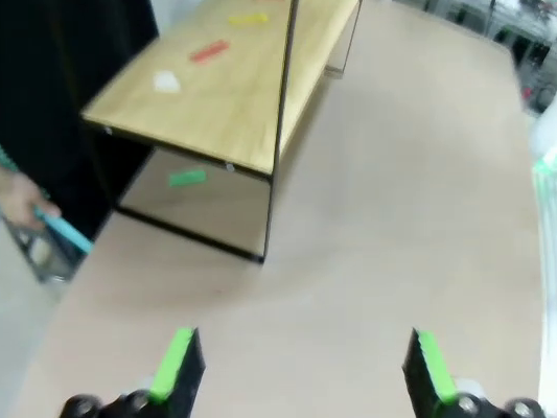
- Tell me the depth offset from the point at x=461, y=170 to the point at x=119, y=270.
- about -14.0 centimeters
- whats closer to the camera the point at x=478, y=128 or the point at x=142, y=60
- the point at x=142, y=60
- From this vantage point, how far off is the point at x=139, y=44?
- about 63.8 centimeters
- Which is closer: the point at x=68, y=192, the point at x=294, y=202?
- the point at x=294, y=202
